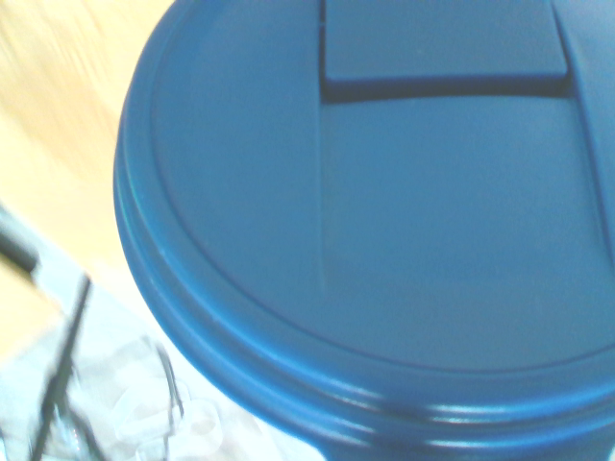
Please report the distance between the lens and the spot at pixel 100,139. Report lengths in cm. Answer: around 36.0 cm
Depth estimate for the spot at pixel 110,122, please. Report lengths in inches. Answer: around 14.0 in
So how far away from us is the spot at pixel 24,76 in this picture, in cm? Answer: around 34.3 cm
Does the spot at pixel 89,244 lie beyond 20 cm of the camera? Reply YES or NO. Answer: YES
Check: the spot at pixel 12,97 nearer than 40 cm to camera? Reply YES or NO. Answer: YES
